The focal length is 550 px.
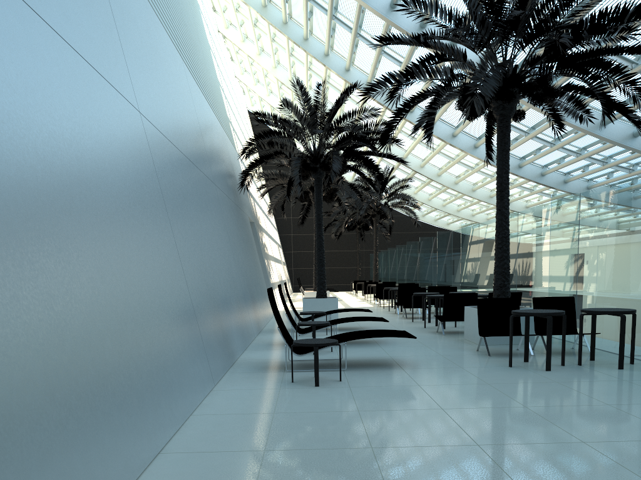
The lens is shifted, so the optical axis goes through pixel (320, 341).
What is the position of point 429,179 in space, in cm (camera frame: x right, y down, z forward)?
(603, -899, 3028)

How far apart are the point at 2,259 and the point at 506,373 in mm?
6012

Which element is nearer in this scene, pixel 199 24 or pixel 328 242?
pixel 199 24

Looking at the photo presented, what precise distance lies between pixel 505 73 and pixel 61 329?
9438mm

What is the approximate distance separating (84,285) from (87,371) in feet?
2.03

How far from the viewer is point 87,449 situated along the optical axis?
3.04 meters

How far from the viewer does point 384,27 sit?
15997 mm

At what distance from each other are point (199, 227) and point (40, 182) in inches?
199

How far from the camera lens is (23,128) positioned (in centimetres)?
322

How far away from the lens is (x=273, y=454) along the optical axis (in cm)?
409

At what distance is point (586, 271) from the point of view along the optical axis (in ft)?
30.7

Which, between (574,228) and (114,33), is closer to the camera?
(114,33)

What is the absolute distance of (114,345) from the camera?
379 cm

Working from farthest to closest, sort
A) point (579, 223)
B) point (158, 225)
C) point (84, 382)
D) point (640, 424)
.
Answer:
point (579, 223) → point (158, 225) → point (640, 424) → point (84, 382)

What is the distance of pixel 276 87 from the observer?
29.2 meters

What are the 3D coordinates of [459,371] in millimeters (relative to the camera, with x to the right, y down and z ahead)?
(1863, 404, 7298)

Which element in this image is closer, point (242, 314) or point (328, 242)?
point (242, 314)

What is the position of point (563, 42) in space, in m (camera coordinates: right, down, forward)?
(3.41, -4.21, 7.66)

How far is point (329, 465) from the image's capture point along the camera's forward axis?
3.83m

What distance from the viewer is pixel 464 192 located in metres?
27.3

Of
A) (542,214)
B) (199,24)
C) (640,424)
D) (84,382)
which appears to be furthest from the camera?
(199,24)

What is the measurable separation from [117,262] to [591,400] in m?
4.68

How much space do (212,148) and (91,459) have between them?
1060cm
